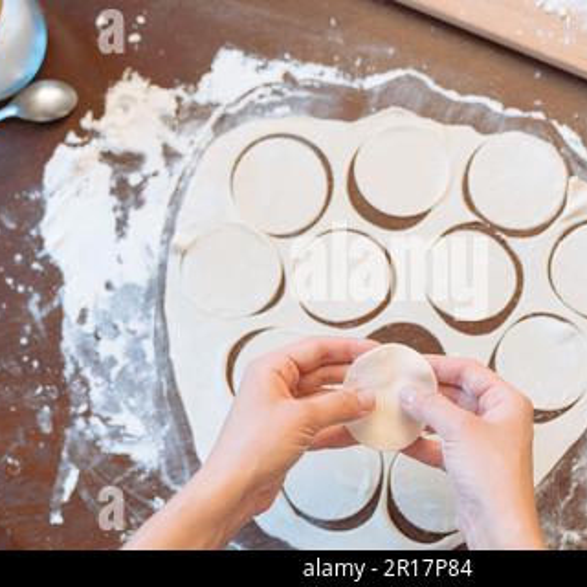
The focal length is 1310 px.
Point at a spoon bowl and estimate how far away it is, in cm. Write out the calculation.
Position in the image: (44, 101)
Edges: (15, 107), (76, 96)
Apparent size = √((76 - 15)² + (107 - 96)²) = 62 px
Actual size ≈ 4.5 cm
Depth = focal length · actual size / apparent size = 1310 · 4.5 / 62 = 95.1 cm
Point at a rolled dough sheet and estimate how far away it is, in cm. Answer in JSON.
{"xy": [439, 219], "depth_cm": 97.9}
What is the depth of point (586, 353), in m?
0.964
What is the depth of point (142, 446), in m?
0.944
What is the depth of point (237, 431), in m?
0.807
